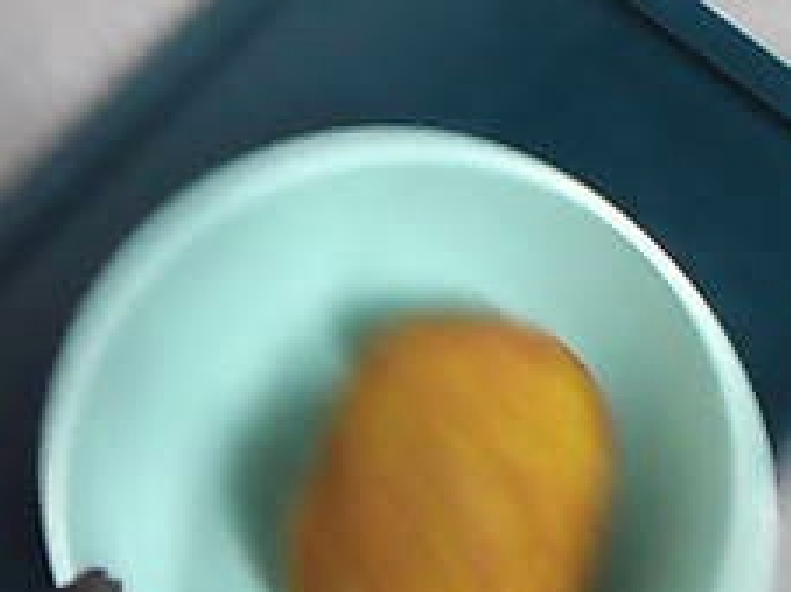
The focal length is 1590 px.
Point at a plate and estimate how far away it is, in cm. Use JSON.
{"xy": [208, 509], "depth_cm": 31.7}
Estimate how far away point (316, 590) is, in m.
0.291
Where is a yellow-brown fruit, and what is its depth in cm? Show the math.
Position in the image: (449, 502)
Edges: (316, 462), (598, 556)
Span in the image = √((598 - 316)² + (556 - 462)²) = 297 px
True span ≈ 5.6 cm
Depth = focal length × true span / span in the image = 1590 × 5.6 / 297 = 30.0 cm
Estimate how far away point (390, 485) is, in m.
0.290
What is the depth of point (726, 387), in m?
0.295
